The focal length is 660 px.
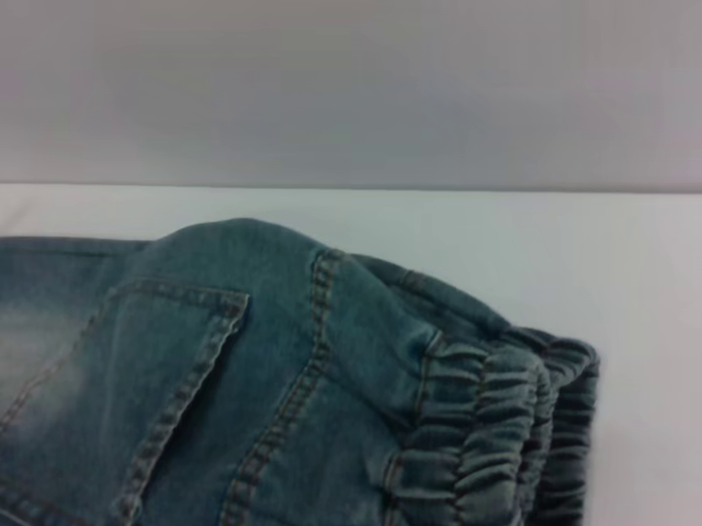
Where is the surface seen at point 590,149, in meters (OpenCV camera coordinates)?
(0.115, -0.057, 0.332)

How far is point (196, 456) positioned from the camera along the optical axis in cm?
28.5

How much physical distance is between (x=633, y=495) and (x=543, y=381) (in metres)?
0.053

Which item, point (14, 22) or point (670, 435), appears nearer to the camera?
point (670, 435)

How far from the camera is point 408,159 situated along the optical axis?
0.371 meters

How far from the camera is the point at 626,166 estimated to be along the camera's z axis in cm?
33.5

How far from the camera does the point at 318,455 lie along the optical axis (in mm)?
268

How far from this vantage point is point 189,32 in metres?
0.336

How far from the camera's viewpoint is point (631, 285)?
0.310 metres

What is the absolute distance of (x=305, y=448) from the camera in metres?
0.271

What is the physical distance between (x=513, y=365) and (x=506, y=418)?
0.070 feet

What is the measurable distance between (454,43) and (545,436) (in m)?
0.174

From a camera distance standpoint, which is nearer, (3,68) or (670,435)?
(670,435)

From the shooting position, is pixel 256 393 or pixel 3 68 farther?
pixel 3 68

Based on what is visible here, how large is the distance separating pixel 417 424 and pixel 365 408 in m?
0.024

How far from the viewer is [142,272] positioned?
1.128 ft

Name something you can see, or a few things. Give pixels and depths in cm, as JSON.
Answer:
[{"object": "stitched pocket", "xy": [165, 362], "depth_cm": 30.9}, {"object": "waist", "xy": [494, 437], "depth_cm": 24.4}]

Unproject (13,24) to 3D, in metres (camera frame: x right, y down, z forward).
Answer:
(-0.189, -0.132, 0.368)
